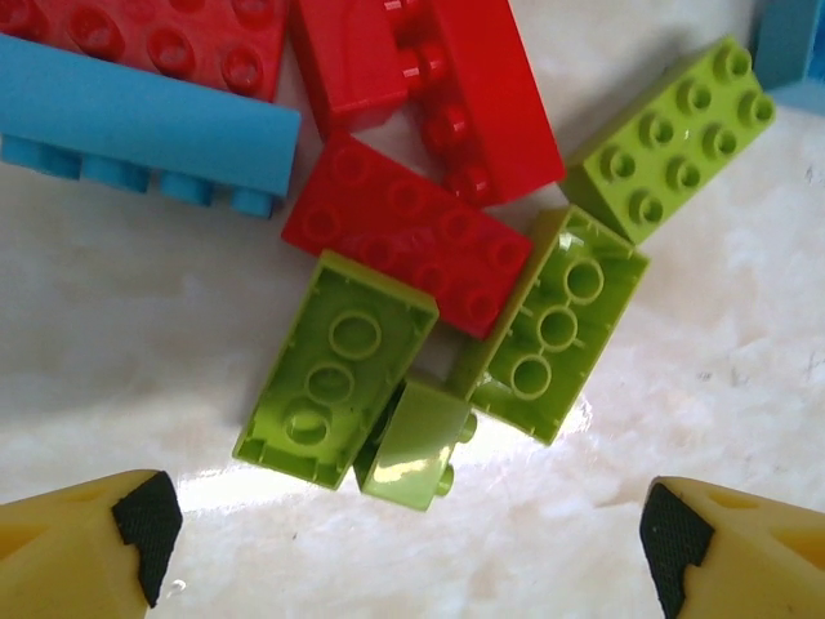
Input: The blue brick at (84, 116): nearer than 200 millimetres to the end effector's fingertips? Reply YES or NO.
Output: YES.
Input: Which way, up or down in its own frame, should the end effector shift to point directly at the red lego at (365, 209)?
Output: Up.
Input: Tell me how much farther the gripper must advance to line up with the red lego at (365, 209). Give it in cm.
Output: 6.0 centimetres.
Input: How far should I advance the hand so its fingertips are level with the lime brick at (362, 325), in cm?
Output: 4.5 centimetres.
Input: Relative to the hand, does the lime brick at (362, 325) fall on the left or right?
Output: Left.
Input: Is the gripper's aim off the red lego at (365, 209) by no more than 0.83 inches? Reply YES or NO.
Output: NO.
